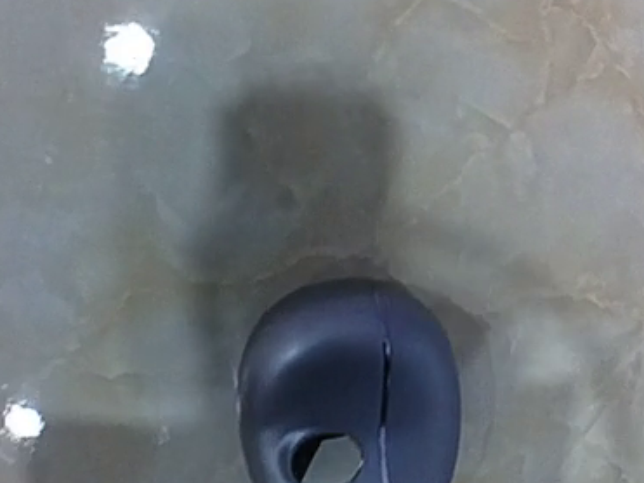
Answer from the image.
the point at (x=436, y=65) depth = 13 cm.
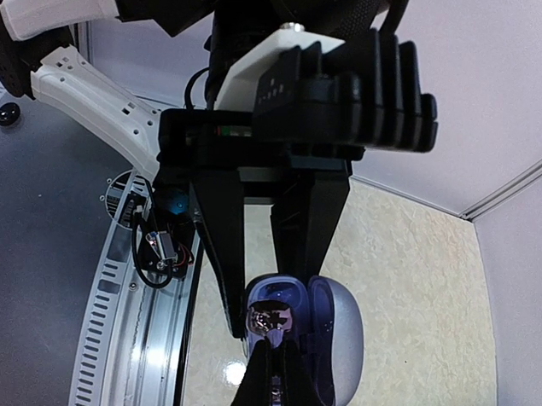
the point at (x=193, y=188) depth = 12 cm.
